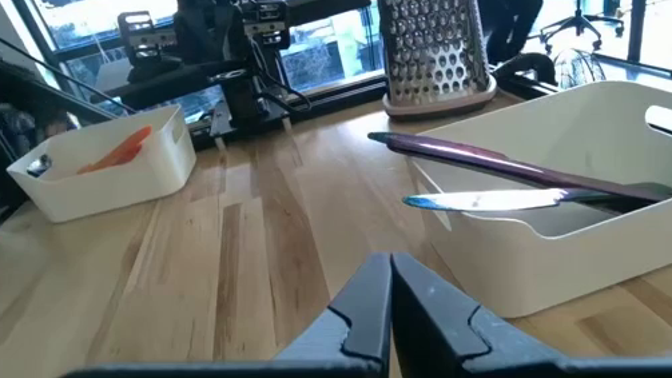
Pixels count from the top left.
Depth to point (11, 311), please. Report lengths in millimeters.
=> The camera is 403 mm from point (11, 311).
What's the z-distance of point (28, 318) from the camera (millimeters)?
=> That's 388 mm.
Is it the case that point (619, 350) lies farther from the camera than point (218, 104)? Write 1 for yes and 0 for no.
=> 0
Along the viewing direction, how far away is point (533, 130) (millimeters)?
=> Estimated at 361 mm.
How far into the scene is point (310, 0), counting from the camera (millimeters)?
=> I'd estimate 1088 mm.
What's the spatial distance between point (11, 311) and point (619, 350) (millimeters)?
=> 487 mm
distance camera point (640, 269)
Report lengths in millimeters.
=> About 257 mm from the camera.
